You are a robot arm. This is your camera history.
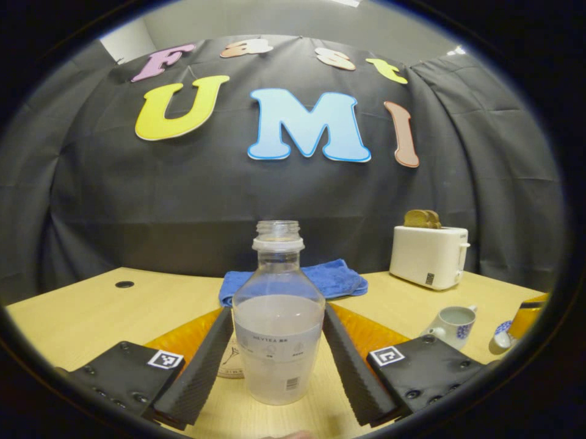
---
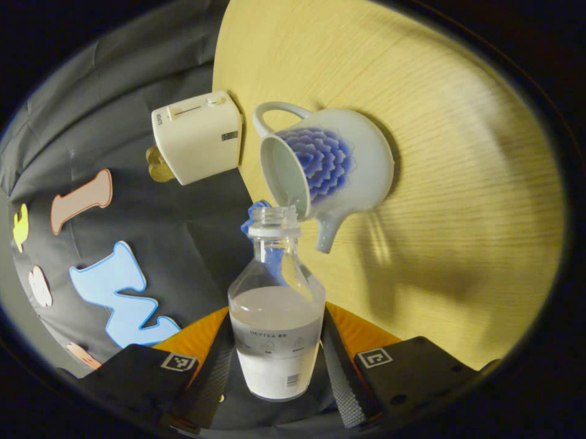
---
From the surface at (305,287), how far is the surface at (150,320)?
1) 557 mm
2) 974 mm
1
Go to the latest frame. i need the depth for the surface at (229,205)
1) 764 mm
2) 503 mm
2
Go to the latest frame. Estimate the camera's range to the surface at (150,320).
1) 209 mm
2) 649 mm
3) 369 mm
3
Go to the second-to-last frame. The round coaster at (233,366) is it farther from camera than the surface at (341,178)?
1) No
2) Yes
1
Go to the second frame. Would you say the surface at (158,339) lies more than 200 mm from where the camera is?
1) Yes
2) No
1
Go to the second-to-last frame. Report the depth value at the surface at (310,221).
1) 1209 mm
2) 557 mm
2
